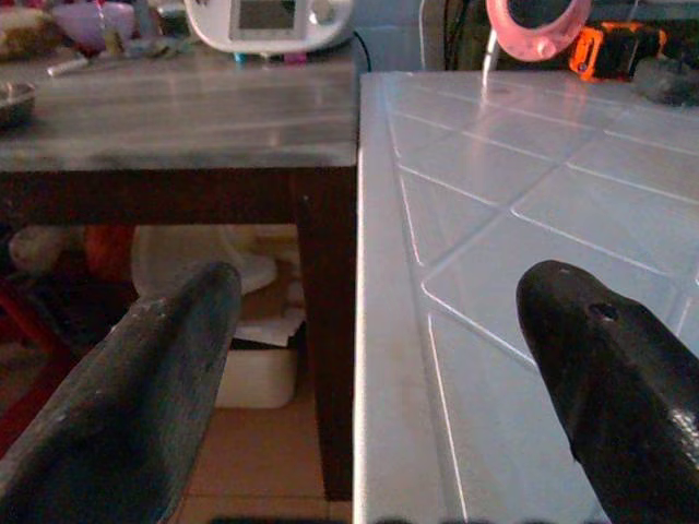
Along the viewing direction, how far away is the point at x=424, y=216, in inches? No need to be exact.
11 inches

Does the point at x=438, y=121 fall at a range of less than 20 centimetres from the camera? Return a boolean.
False

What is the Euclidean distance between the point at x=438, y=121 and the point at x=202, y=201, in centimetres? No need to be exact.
25 centimetres

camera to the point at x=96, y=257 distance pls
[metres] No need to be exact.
0.99 metres

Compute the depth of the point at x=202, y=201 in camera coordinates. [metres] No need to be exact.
0.43 metres

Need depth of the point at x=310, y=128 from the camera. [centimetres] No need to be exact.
43 centimetres

